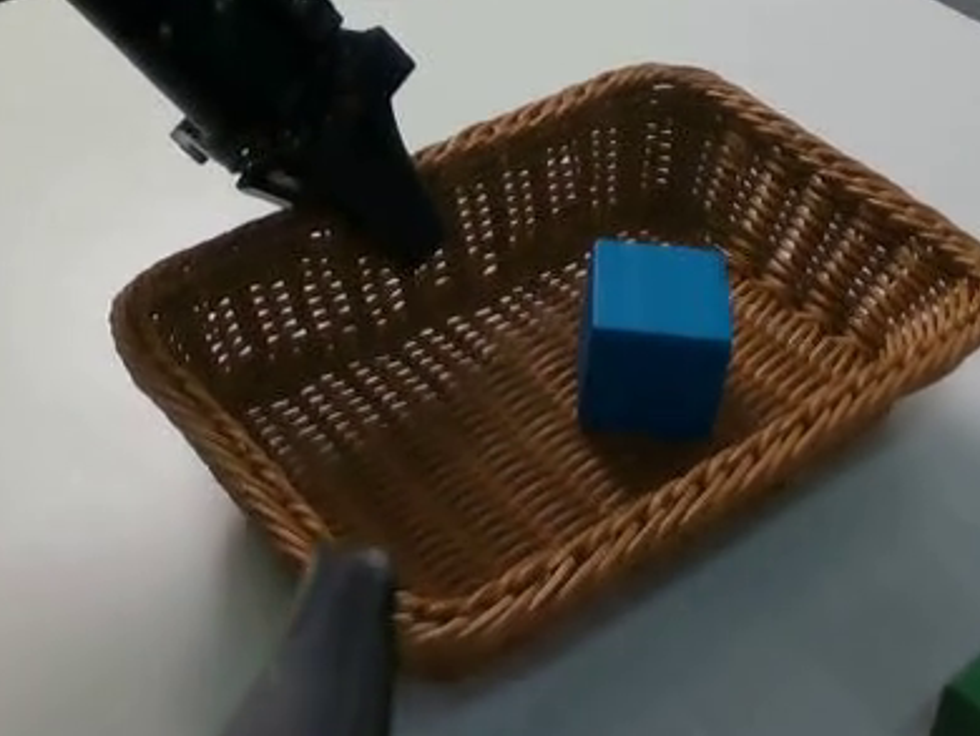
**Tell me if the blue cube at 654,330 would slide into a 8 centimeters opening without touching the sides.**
yes

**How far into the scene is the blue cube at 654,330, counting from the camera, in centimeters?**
about 54.8 centimeters

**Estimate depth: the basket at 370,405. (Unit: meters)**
about 0.605 meters

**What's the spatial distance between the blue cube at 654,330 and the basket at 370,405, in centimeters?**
about 12.1 centimeters

